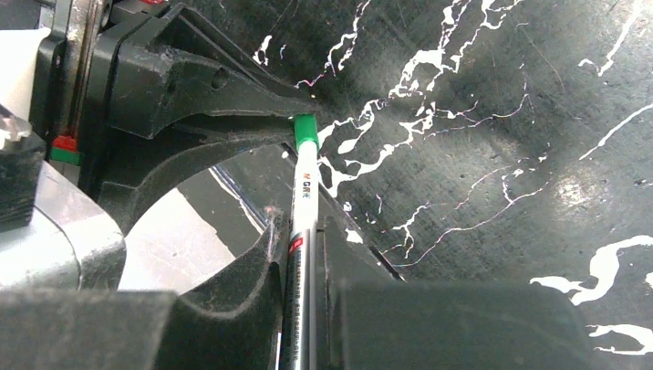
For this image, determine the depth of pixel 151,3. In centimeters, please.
~15.6 cm.
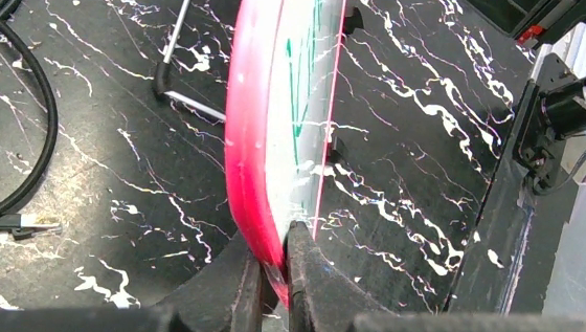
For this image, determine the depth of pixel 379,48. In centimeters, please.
~47.8 cm.
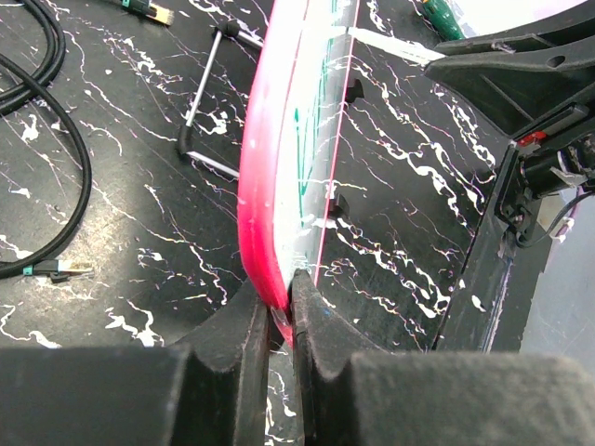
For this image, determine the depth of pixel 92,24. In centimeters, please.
~33.5 cm.
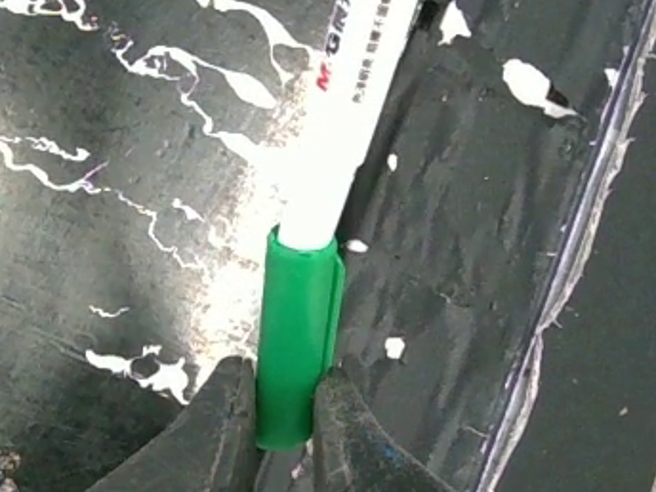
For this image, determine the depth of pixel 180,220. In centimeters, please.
~21.2 cm.
